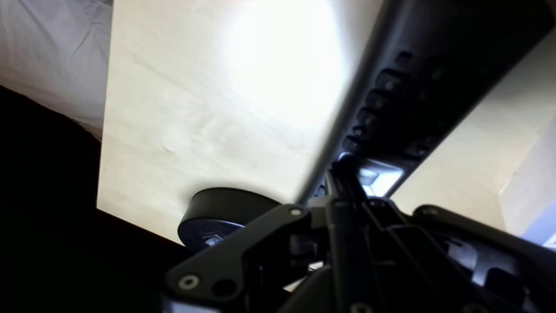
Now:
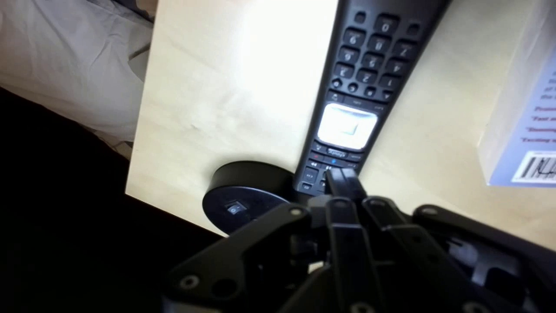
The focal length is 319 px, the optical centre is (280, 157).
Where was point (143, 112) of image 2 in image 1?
[108, 130]
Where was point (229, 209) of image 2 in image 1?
[207, 242]
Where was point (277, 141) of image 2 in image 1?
[263, 171]
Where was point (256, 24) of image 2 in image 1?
[236, 43]
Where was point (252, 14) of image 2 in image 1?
[231, 31]
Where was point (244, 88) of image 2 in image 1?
[223, 113]
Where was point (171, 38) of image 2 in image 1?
[133, 52]
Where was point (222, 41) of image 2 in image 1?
[195, 60]
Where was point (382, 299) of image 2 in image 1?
on the gripper
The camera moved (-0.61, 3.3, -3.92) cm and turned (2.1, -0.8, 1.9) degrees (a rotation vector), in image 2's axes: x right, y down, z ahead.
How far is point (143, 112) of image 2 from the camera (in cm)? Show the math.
Match in image 1: (108, 130)
Lens distortion: small
Corrected for the turn = (108, 130) rotated by (-2.1, 0.8, -1.9) degrees = (113, 147)
Shift in y = 147 - 112 = 35 px
Pixels from centre = 147 - 157 = -10 px
Depth = (focal length * move down - pixels from centre * move ahead) / shift = (319 * 3.3 - (-10) * (-3.92)) / 35 = (1052.7 - 39.2) / 35 = 1013.5 / 35 = 29.0 cm
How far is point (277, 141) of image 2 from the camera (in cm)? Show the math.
Match in image 1: (263, 171)
Lens distortion: small
Corrected for the turn = (263, 171) rotated by (-2.1, 0.8, -1.9) degrees = (268, 183)
Shift in y = 183 - 141 = 42 px
Pixels from centre = 183 - 157 = 26 px
Depth = (focal length * move down - pixels from centre * move ahead) / shift = (319 * 3.3 - 26 * (-3.92)) / 42 = (1052.7 - (-101.92)) / 42 = 1154.62 / 42 = 27.5 cm
